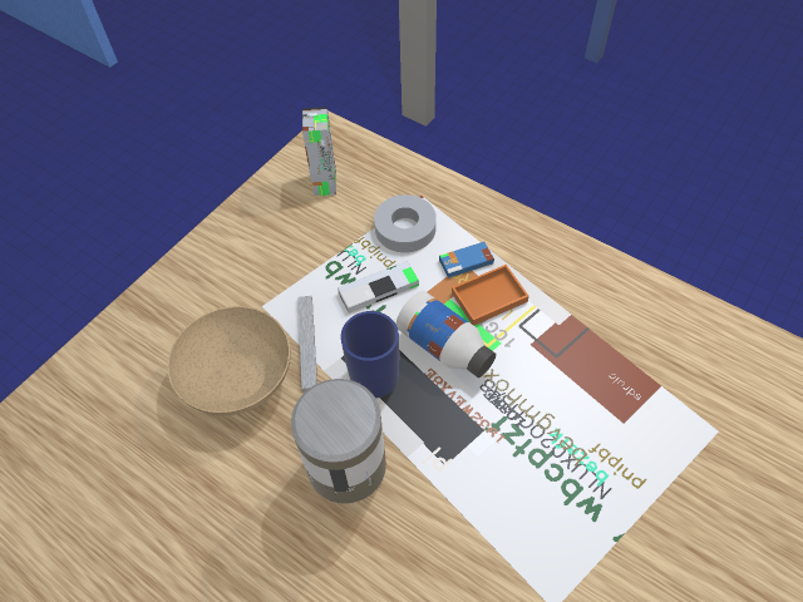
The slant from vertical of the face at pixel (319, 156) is 0°.
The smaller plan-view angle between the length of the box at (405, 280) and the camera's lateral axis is 25°.
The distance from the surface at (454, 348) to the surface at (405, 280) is 119 mm.
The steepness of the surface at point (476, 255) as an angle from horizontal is 0°.
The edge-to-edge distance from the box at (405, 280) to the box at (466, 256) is 34 mm.
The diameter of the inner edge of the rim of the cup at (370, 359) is 48 mm.
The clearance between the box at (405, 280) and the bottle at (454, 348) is 31 mm.
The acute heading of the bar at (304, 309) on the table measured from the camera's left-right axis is 83°.
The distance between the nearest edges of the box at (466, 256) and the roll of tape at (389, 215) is 25 mm.
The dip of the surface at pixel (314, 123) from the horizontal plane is 1°.
